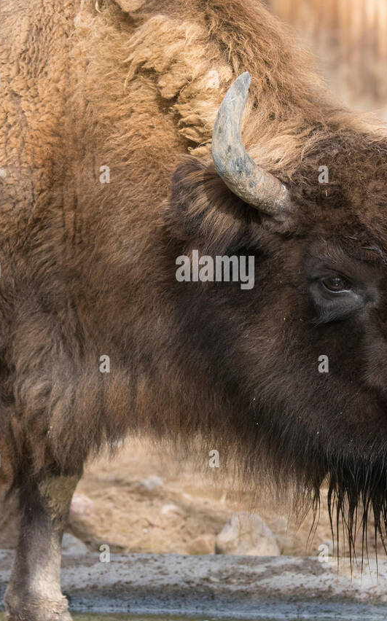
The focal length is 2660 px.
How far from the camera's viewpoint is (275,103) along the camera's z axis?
9.70m

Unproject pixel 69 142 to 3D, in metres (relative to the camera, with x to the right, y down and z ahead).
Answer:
(-0.47, -0.63, 10.01)

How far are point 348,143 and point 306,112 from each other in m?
0.47

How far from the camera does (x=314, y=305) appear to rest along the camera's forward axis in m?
9.10

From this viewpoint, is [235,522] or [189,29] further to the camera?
[235,522]

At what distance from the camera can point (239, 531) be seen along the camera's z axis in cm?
1282

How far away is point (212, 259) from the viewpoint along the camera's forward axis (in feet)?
30.8

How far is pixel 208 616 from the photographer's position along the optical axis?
1156 cm

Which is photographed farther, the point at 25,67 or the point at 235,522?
the point at 235,522

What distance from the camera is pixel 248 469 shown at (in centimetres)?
1020

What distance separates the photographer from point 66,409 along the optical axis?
10341 mm

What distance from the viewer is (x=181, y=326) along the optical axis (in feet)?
32.2

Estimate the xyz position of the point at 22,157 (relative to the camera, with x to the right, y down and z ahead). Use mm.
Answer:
(-637, -571, 9934)

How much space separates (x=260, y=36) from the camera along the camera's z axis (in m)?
10.0

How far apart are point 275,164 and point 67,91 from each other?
1.15 m

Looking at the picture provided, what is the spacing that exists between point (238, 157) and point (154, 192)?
94 centimetres

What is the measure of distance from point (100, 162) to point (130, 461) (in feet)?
18.7

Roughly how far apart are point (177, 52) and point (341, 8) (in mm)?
15444

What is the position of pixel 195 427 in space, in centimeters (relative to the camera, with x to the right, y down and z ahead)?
(1, 45, 1029)

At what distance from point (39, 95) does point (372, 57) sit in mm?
15919

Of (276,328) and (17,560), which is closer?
(276,328)
